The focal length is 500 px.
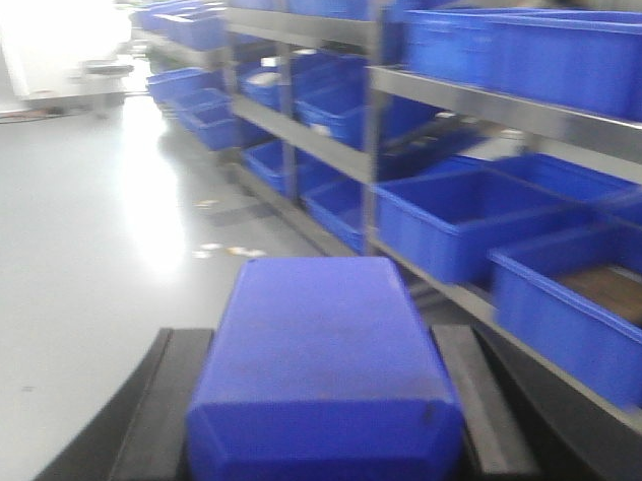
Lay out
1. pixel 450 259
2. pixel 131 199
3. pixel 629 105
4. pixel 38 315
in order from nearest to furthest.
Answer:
pixel 629 105
pixel 450 259
pixel 38 315
pixel 131 199

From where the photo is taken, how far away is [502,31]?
1039 millimetres

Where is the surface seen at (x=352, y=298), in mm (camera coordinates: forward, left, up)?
(114, -7, -13)

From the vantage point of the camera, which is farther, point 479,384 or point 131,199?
point 131,199

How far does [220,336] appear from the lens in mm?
102

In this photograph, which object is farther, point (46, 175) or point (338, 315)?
point (46, 175)

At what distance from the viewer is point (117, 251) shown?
2.523 m

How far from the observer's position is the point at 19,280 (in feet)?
7.600

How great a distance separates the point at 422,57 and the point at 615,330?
783 mm

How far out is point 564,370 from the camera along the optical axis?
1.048 meters

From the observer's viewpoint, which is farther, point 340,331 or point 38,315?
point 38,315

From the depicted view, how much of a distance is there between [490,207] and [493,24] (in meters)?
0.719

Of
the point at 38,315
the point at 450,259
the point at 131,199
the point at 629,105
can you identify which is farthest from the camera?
the point at 131,199

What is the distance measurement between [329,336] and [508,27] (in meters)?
1.102

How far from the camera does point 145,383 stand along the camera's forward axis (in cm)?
9.8

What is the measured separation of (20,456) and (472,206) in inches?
61.41

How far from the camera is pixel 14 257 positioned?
8.217 feet

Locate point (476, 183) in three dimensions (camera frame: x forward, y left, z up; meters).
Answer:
(1.620, -0.503, 0.186)

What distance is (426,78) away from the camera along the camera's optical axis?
1.247 metres

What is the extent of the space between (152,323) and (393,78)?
4.415 feet

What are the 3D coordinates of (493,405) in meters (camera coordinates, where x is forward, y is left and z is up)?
(0.100, -0.034, -0.032)

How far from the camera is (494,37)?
1.062 metres

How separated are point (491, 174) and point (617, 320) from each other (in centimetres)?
76.7
